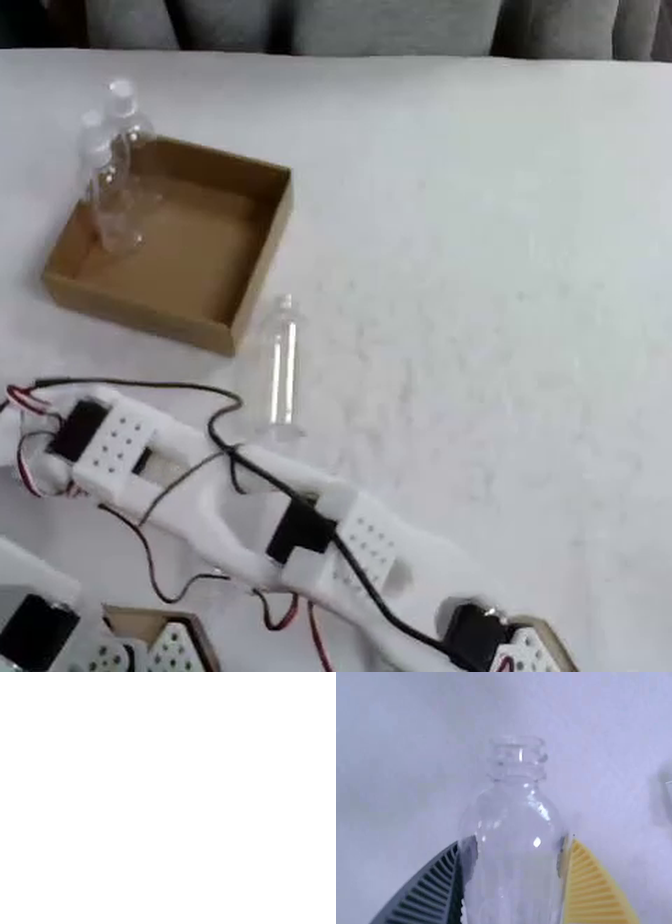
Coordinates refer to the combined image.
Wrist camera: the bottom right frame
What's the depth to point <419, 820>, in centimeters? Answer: Roughly 24.5 cm.
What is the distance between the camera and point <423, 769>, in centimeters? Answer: Roughly 24.1 cm.
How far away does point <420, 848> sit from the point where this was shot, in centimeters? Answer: Roughly 24.6 cm.
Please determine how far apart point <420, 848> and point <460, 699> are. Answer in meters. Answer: Roughly 0.136 m.
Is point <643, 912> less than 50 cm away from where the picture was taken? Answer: Yes.
